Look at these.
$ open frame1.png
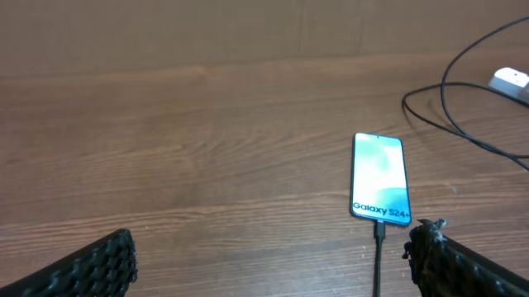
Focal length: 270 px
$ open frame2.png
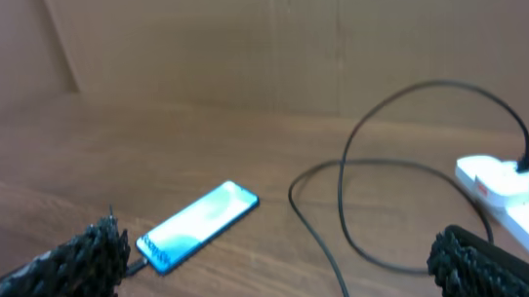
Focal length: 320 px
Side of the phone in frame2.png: left.
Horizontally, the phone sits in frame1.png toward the right.
